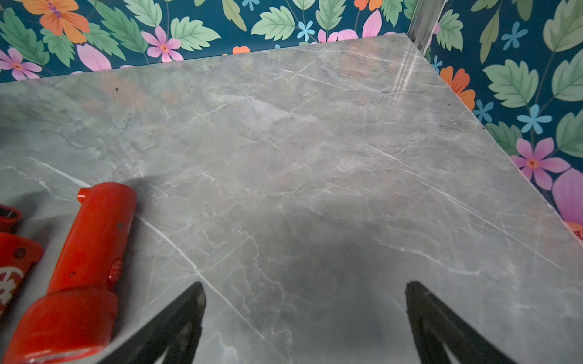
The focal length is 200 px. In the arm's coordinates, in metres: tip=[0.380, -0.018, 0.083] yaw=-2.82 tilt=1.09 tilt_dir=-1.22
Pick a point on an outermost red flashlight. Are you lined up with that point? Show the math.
Outermost red flashlight: at (85, 251)
Spot straight below the gripper: (306, 310)
Gap right in the picture ≈ -0.165 m
Gap up in the picture ≈ 0.032 m
Picture right, in the arm's axes = (cos(yaw), sin(yaw)) = (cos(-2.82), sin(-2.82)) = (-0.949, -0.316)
Picture up, in the arm's axes = (-sin(yaw), cos(yaw)) = (0.316, -0.949)
Move = gap right * picture right + gap up * picture up = -0.165 * (-0.949, -0.316) + 0.032 * (0.316, -0.949) = (0.167, 0.022) m
Goal = tip + move = (0.380, -0.018) + (0.167, 0.022) = (0.547, 0.004) m
Length of the move = sqrt(0.167^2 + 0.022^2) = 0.168 m
Lined up (within 0.02 m)? 0.168 >= 0.02, so no
